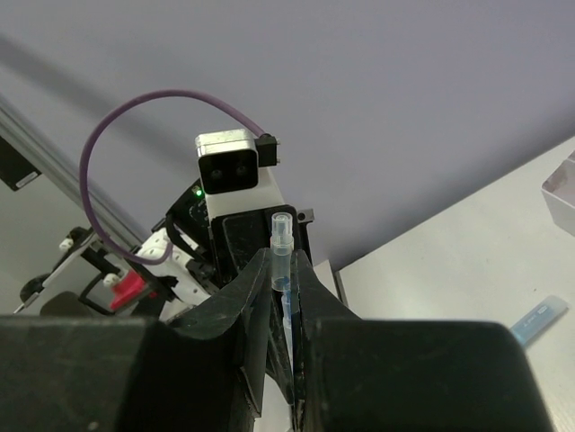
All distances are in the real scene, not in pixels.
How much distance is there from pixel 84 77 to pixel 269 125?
1.081ft

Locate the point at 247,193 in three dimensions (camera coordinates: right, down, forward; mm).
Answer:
(-36, -15, 268)

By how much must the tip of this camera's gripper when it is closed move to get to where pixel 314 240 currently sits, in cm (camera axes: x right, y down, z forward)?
(4.7, 4.1, 63.6)

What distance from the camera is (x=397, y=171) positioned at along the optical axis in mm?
722

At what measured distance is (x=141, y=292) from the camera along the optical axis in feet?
4.53

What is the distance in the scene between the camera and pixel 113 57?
1.940 feet

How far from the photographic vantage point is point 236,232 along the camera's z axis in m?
0.24

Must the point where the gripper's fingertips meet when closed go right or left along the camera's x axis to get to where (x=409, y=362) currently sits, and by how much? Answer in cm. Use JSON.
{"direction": "right", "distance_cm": 1.6}

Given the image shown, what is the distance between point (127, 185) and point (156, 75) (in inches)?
8.92

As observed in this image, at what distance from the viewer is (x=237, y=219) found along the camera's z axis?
244 millimetres

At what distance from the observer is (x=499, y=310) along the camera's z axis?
1.595ft

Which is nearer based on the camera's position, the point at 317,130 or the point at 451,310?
the point at 451,310

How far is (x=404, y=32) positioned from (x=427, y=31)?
0.132 ft

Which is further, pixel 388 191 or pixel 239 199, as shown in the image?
pixel 388 191

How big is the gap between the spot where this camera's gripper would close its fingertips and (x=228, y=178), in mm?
124

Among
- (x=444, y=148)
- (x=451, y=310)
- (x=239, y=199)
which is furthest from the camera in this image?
(x=444, y=148)

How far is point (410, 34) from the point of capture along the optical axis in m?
0.61

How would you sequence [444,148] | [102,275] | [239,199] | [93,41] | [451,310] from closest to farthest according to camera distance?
[239,199] < [451,310] < [93,41] < [444,148] < [102,275]

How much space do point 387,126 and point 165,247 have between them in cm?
46.0

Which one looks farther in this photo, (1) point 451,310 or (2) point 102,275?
(2) point 102,275

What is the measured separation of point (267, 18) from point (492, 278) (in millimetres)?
548

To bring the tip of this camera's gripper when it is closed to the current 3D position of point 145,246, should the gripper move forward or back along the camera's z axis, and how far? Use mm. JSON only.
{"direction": "forward", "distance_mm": 353}

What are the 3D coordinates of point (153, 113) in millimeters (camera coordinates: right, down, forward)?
(-260, -182, 641)

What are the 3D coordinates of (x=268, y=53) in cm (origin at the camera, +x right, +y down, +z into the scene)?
(-4.7, -27.5, 60.5)

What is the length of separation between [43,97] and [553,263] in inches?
33.97

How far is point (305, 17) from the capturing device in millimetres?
584

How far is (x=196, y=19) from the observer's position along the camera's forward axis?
574 mm
